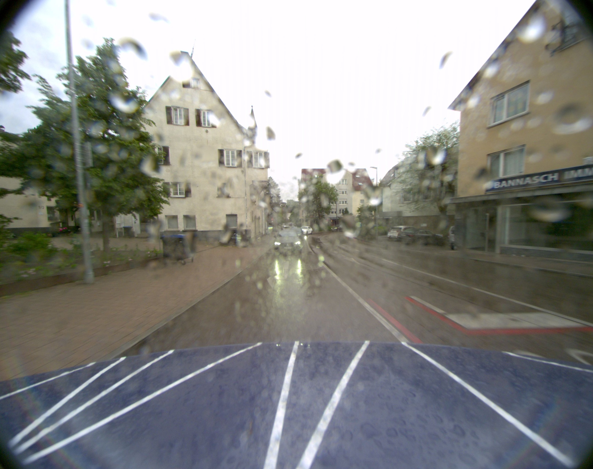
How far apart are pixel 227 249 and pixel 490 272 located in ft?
47.7

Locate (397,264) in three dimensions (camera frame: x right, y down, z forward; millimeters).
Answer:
(4564, 1282, 9531)

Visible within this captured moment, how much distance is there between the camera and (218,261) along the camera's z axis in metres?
11.1

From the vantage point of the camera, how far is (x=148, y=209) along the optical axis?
30.4ft

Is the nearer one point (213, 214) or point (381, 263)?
point (381, 263)

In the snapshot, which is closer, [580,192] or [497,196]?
[580,192]

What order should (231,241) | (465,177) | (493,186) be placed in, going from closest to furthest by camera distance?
1. (493,186)
2. (465,177)
3. (231,241)

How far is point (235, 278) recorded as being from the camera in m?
7.55

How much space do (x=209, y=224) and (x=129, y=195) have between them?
32.9 feet

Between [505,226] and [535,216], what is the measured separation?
185 inches

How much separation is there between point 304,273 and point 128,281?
5.91 m

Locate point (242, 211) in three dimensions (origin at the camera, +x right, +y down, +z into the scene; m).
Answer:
(-4.89, -2.28, 18.60)

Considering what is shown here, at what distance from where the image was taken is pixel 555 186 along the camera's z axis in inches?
328

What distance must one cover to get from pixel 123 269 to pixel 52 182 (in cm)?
366

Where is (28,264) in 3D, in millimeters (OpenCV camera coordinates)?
(-8359, 857, 6469)

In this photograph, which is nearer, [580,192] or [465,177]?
[580,192]

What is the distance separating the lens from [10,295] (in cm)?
465

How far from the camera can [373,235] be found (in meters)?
23.9

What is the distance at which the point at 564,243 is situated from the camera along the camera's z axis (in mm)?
13860

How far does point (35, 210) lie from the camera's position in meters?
15.3

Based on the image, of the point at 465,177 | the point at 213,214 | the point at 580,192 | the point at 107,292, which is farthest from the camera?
the point at 213,214

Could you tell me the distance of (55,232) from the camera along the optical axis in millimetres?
16024

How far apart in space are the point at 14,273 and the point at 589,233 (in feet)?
77.1
